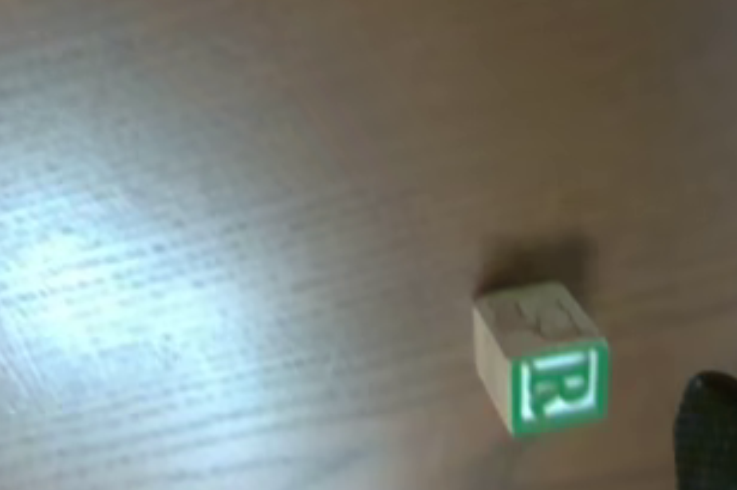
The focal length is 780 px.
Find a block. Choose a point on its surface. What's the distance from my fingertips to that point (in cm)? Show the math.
Where the fingertips would meet: at (283, 436), depth: about 9.5 cm
Block: at (539, 345), depth: about 22.5 cm
Ahead = object depth - fingertip depth = 22.5 - 9.5 = 13.0 cm
Right of the fingertips: about 7.4 cm
Down from the fingertips: about 2.2 cm
Straight-line distance = sqrt(ahead^2 + right^2 + down^2) = sqrt(13.0^2 + 7.4^2 + 2.2^2) = 15.1 cm
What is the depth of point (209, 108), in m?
0.212
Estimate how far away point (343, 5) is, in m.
0.205
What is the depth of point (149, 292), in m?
0.233
